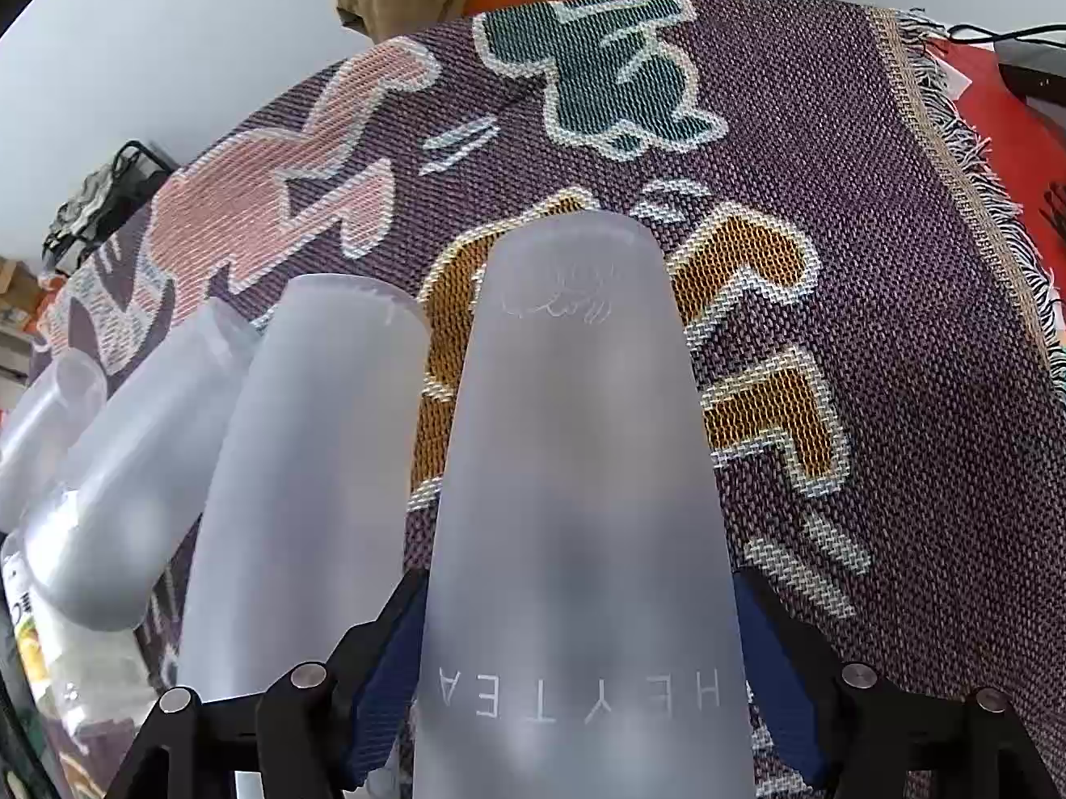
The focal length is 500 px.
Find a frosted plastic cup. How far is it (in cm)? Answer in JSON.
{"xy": [583, 735], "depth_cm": 7.4}
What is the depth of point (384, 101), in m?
0.190
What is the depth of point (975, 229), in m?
0.146
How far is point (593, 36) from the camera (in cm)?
17.5
